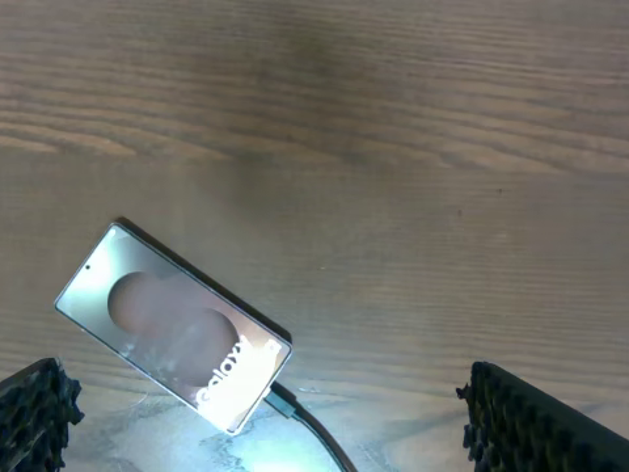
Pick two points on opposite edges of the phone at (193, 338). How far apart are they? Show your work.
Actual size ≈ 16.3 cm
Edges: (85, 260), (267, 391)
Apparent size = √((267 - 85)² + (391 - 260)²) = 224 px
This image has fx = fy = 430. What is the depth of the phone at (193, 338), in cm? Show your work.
Depth = focal length · actual size / apparent size = 430 · 16.3 / 224 = 31.3 cm
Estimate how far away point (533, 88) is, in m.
0.35
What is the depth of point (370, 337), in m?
0.32
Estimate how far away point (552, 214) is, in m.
0.34
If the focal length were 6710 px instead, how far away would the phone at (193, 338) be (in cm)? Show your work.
Depth = focal length · actual size / apparent size = 6710 · 16.3 / 224 = 488.3 cm
